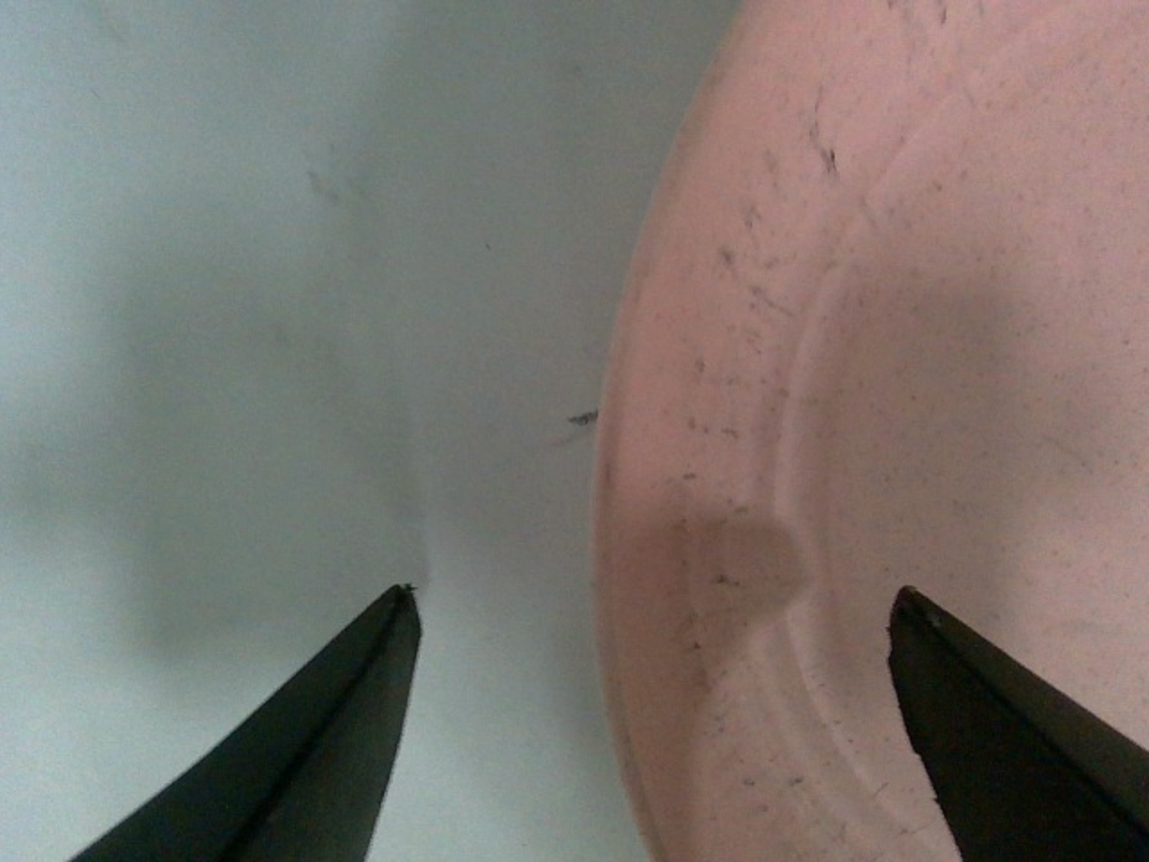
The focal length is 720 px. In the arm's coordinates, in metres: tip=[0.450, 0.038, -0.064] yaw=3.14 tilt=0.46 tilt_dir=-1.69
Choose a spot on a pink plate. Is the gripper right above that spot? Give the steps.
Pink plate: at (880, 385)
Where the gripper would land: (636, 592)
Offset right in the image ≈ 0.037 m
Offset up in the image ≈ 0.030 m
Image right, in the arm's axes = (cos(yaw), sin(yaw)) = (cos(3.14), sin(3.14)) = (-1.000, 0.002)
Image up, in the arm's axes = (-sin(yaw), cos(yaw)) = (-0.002, -1.000)
Move = offset right × image right + offset up × image up = 0.037 × (-1.000, 0.002) + 0.030 × (-0.002, -1.000) = (-0.037, -0.030) m
Target = tip + move = (0.450, 0.038) + (-0.037, -0.030) = (0.413, 0.008) m
Length of the move = √((-0.037)² + (-0.030)²) = 0.048 m
Lined up (within 0.02 m)? 0.048 ≥ 0.02, so no
